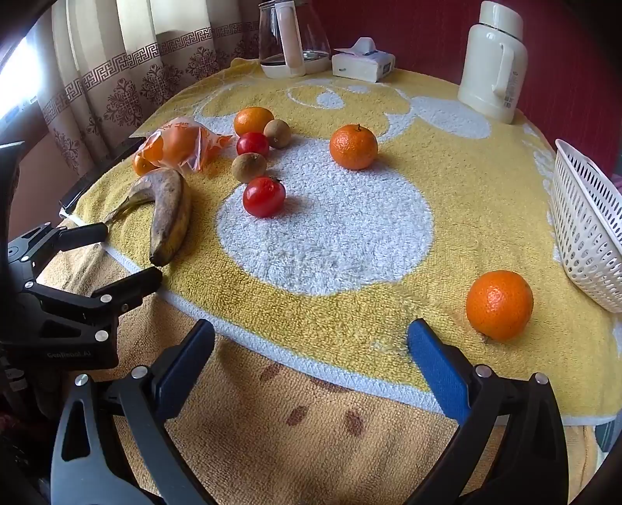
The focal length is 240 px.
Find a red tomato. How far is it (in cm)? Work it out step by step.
Position in the image: (264, 193)
Endpoints: (244, 190), (283, 203)
Span in pixels = √((283 − 244)² + (203 − 190)²) = 41 px
True span ≈ 2.6 cm
Distance = focal length × true span / span in pixels = 240 × 2.6 / 41 = 15.2 cm
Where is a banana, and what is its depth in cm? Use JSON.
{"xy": [165, 186], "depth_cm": 14.5}
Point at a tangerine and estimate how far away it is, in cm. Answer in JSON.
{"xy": [500, 300], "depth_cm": 8.3}
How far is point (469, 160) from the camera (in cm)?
19.4
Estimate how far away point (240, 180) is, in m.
0.172
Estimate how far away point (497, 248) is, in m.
0.132
